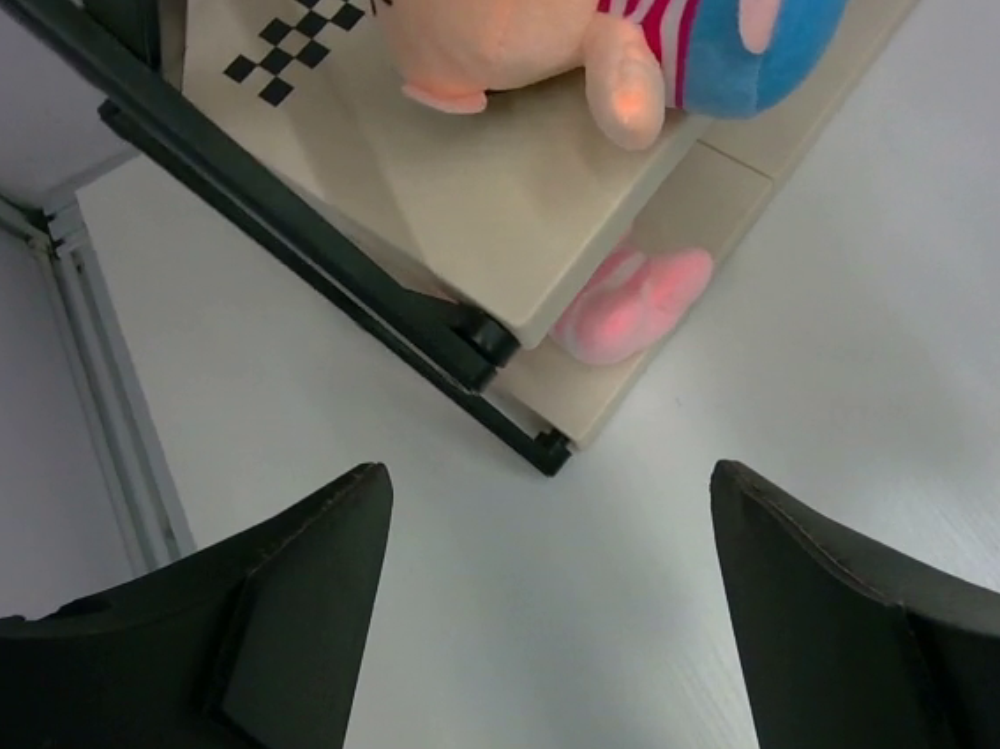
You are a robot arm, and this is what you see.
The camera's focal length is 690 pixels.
The side-to-side move that centers the gripper on the pink toy is 5cm right.
Seen from the camera, the pink toy lies at a depth of 38cm.
